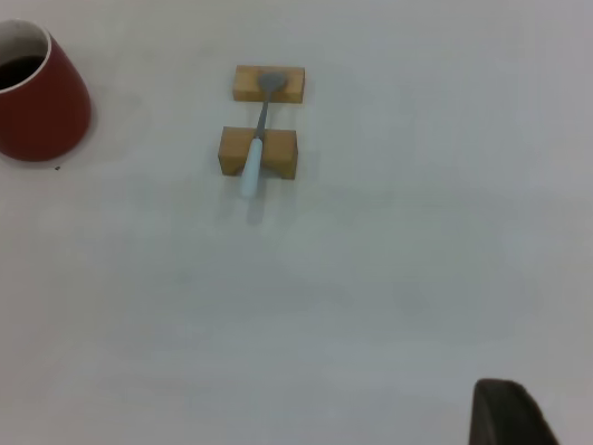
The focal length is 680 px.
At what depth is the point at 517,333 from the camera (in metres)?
0.498

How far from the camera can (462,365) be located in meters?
0.487

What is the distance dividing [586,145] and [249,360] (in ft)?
1.104

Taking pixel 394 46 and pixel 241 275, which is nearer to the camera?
pixel 241 275

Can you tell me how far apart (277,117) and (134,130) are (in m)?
0.127

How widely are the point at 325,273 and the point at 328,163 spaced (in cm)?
10.5

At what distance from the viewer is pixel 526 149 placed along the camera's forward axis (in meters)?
0.582

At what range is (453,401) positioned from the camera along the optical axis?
47.4 centimetres

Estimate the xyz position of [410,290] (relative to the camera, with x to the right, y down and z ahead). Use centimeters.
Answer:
(8.7, 5.2, 51.8)

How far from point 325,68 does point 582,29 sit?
9.62 inches

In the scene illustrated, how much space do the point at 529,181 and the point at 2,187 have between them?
1.444ft

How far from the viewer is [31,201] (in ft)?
1.867

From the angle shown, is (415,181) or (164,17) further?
(164,17)

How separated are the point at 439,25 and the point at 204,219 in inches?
11.79

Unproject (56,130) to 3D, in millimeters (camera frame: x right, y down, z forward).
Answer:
(-199, -76, 568)

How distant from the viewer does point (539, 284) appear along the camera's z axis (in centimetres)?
51.7

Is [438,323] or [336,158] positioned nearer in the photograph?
[438,323]

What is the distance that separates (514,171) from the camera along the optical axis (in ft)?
1.872

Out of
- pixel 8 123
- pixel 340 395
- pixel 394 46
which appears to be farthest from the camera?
pixel 394 46

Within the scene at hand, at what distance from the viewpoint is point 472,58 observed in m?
0.635

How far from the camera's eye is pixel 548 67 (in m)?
0.627

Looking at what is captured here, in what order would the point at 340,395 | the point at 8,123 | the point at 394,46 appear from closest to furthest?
the point at 340,395 < the point at 8,123 < the point at 394,46

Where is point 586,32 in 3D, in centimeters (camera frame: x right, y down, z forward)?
(27.1, -17.7, 64.8)
